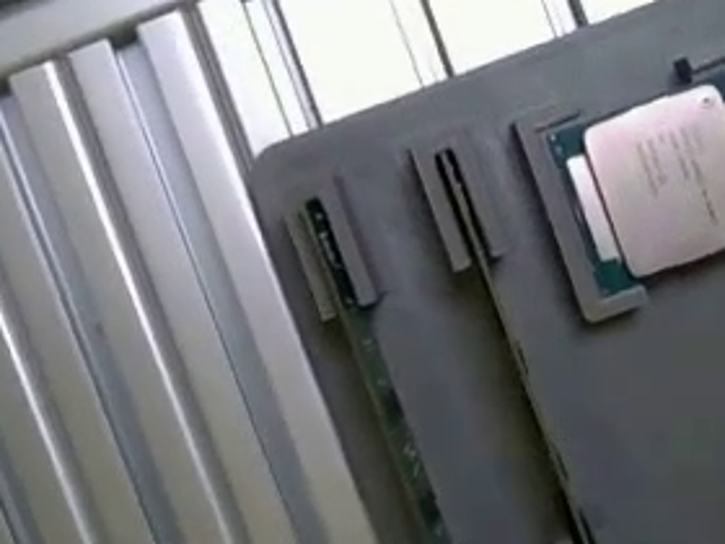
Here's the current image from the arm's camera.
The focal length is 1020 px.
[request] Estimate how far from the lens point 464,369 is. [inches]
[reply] 11.2
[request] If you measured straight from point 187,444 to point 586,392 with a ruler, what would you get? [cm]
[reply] 11.7
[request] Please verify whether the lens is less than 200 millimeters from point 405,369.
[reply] No.
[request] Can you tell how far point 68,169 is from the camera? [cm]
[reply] 30.0
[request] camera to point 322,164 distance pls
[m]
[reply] 0.286
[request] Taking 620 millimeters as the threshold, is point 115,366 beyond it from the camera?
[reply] No.
